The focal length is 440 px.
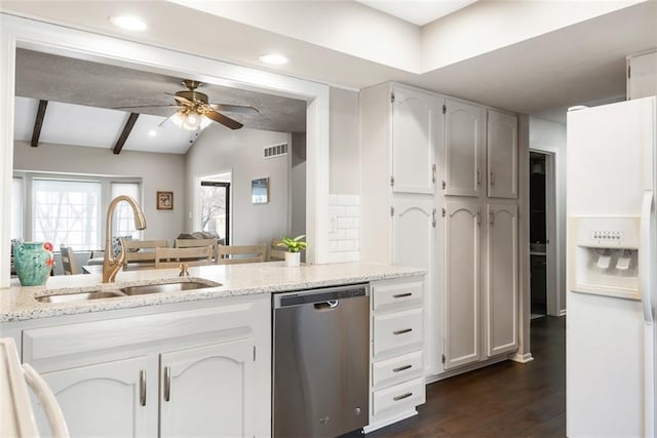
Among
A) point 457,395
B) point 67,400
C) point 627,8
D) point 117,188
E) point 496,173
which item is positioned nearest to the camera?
point 67,400

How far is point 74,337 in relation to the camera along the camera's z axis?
1.62 meters

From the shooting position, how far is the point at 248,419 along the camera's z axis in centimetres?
202

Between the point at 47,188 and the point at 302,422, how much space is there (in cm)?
838

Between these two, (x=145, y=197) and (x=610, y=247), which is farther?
(x=145, y=197)

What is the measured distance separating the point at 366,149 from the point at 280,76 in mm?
775

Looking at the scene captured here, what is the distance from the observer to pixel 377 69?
2725 millimetres

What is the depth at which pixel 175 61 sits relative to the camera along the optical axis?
2412 millimetres

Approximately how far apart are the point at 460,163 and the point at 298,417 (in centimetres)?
216

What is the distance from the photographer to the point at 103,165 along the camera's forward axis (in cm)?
892

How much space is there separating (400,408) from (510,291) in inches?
65.3

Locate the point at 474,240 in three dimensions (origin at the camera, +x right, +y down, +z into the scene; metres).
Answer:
(1.15, 0.17, 3.48)

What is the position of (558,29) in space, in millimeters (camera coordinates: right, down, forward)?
(1103, -909, 2127)

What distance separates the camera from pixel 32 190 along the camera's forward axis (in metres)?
8.34

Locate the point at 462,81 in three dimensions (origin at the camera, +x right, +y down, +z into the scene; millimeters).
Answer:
(890, -914, 2951)

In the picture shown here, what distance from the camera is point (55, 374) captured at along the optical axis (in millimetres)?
1590

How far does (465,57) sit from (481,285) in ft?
5.89

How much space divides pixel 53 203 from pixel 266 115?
6132 mm

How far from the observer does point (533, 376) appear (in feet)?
11.2

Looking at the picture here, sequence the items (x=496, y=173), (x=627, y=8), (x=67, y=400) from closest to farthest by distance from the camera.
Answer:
(x=67, y=400)
(x=627, y=8)
(x=496, y=173)

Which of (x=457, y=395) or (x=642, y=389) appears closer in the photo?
(x=642, y=389)

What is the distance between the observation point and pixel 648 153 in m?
1.96

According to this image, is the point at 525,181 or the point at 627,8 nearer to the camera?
the point at 627,8
